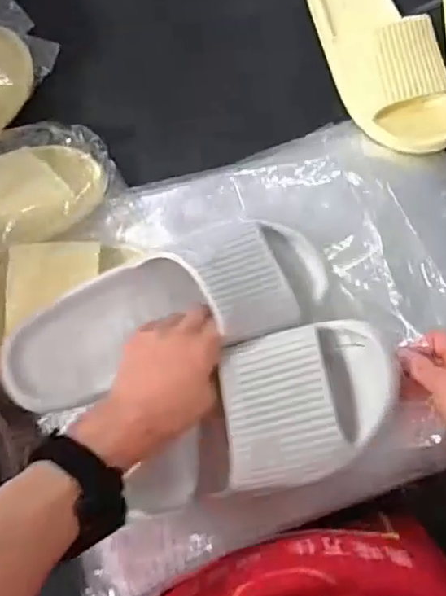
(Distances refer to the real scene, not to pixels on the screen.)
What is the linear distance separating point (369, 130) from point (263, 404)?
30.3 cm

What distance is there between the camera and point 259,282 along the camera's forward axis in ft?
1.657

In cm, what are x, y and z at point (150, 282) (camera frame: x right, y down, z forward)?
(-6.1, -1.5, 51.1)

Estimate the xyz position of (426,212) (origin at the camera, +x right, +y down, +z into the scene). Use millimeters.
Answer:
(199, -84, 559)

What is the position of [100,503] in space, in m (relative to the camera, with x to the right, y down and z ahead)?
(-0.078, 0.129, 0.414)

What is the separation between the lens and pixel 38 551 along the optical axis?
0.358 meters

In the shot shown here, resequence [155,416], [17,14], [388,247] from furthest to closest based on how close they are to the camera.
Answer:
1. [17,14]
2. [388,247]
3. [155,416]

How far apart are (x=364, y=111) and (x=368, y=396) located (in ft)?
0.941

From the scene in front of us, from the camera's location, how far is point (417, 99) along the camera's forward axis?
1.898ft

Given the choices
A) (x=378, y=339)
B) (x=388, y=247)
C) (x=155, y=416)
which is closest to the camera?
(x=155, y=416)

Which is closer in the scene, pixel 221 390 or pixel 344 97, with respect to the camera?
pixel 221 390

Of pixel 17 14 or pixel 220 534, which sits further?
pixel 17 14

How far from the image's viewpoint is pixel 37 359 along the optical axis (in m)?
0.492

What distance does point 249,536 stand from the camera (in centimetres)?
51.8

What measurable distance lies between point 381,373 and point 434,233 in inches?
6.19

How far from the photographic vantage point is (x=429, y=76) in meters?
0.571

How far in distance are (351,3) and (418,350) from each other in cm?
41.1

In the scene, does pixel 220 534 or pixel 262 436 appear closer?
pixel 262 436

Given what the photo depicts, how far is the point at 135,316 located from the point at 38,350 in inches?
3.14

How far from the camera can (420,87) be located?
0.573m

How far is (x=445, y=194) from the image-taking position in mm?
561

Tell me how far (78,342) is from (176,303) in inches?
3.34

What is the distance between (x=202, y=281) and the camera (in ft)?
1.547
